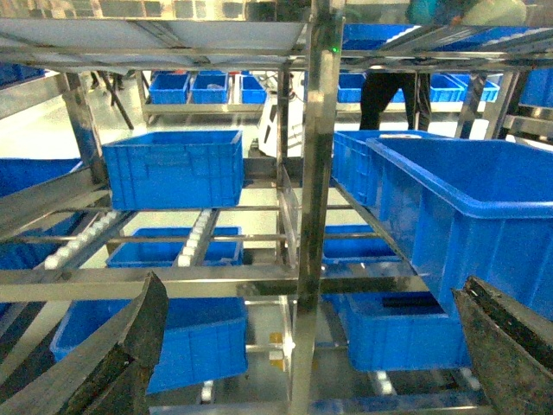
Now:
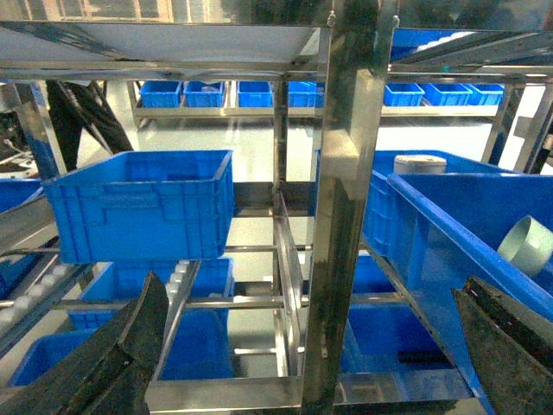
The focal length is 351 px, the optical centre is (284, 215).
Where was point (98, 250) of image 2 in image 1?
[141, 199]
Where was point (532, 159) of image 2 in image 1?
[495, 137]
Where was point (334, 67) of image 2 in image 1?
[314, 47]
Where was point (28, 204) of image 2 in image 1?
[73, 173]
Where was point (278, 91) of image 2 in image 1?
[280, 81]
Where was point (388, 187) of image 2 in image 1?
[367, 149]
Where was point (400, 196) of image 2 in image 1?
[374, 153]
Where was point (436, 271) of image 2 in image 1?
[396, 199]
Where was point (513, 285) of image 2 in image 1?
[429, 182]
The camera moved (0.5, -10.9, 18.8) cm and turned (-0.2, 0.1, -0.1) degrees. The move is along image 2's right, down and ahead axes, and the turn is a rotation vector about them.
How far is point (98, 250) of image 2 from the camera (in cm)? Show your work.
Same point in image 1: (141, 199)
Lens distortion: small
Without the rotation = (141, 199) rotated by (0.2, -0.1, 0.1) degrees = (140, 198)
Disparity in y = 198 − 250 = -52 px
Pixels from centre = 198 − 215 = -17 px
Depth = (focal length × move down − pixels from centre × move ahead) ÷ disparity = (351 × (-10.9) − (-17) × 18.8) ÷ (-52) = (-3825.9 − (-319.6)) ÷ (-52) = -3506.3 ÷ (-52) = 67.4 cm
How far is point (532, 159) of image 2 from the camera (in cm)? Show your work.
Same point in image 1: (495, 137)
Lens distortion: small
Without the rotation = (495, 137) rotated by (0.2, -0.1, 0.1) degrees = (494, 136)
Disparity in x = 494 − 532 = -38 px
Pixels from centre = 494 − 284 = 210 px
Depth = (focal length × move right − pixels from centre × move ahead) ÷ disparity = (351 × 0.5 − 210 × 18.8) ÷ (-38) = (175.5 − 3948) ÷ (-38) = -3772.5 ÷ (-38) = 99.3 cm
